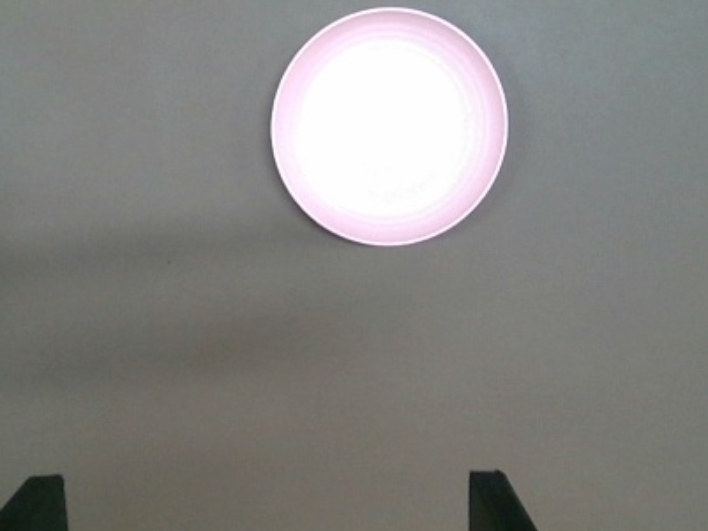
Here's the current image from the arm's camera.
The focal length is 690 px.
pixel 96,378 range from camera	62.7 centimeters
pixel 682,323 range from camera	63.1 centimeters
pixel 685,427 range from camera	65.1 centimeters
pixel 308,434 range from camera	64.3 centimeters
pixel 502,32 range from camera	57.6 centimeters
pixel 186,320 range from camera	61.9 centimeters
